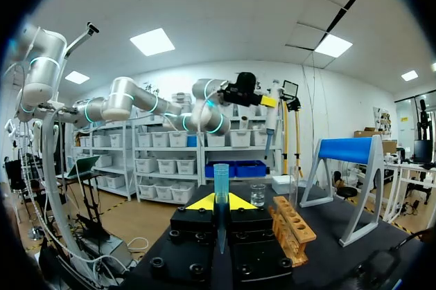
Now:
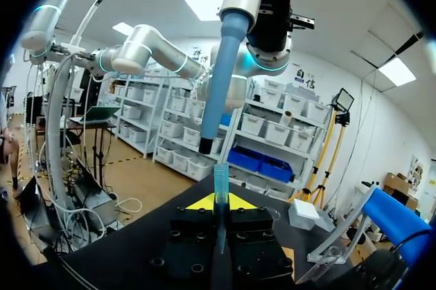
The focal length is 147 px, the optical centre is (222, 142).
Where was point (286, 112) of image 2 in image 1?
[242, 117]
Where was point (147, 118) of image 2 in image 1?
[119, 162]
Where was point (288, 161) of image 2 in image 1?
[259, 158]
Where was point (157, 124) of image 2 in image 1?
[130, 164]
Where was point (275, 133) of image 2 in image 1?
[239, 139]
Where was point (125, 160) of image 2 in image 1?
[113, 207]
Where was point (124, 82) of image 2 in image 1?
[87, 133]
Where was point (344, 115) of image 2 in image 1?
[294, 102]
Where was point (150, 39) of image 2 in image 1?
[130, 88]
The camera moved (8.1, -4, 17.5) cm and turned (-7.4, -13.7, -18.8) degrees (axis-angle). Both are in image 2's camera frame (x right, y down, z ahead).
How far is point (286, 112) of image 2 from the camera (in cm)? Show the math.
Match in image 1: (242, 117)
Lens distortion: too large to triangulate
Estimated depth: about 150.7 cm
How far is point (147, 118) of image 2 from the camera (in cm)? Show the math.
Match in image 1: (119, 162)
Lens distortion: too large to triangulate
Estimated depth: about 290.7 cm
